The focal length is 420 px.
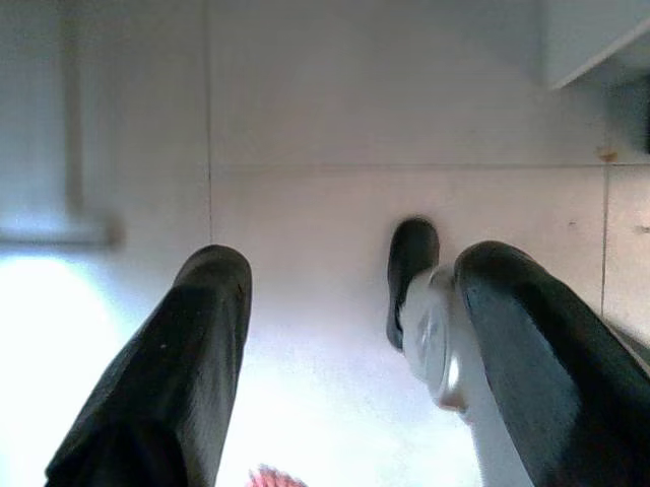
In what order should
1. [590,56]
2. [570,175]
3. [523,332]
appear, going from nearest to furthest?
[523,332] < [590,56] < [570,175]

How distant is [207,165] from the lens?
635 millimetres

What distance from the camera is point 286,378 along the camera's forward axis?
25.45 inches

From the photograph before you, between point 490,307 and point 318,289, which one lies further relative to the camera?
point 318,289

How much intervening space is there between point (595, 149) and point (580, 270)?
0.174 meters

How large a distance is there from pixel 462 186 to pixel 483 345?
54.5 centimetres

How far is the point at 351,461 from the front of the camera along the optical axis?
2.123ft

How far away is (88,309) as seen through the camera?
26.35 inches

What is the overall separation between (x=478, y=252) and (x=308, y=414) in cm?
61.6

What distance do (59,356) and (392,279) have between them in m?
0.563

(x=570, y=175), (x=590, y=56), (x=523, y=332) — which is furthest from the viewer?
(x=570, y=175)

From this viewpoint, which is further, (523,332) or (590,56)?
(590,56)

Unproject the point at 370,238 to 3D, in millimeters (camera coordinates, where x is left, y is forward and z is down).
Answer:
(-64, 617, -4)

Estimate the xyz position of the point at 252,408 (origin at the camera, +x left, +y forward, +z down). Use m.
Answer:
(0.120, 0.655, 0.266)

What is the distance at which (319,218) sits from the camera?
2.041 ft

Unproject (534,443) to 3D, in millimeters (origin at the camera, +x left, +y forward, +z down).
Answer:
(-36, 70, 35)

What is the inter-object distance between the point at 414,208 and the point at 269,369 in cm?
33.6

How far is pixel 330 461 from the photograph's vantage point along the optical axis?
650 mm

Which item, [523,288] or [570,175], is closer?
[523,288]

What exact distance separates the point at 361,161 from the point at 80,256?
18.72 inches

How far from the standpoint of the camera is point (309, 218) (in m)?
0.624

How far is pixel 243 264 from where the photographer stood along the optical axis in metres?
0.099

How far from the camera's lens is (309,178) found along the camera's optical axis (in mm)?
620
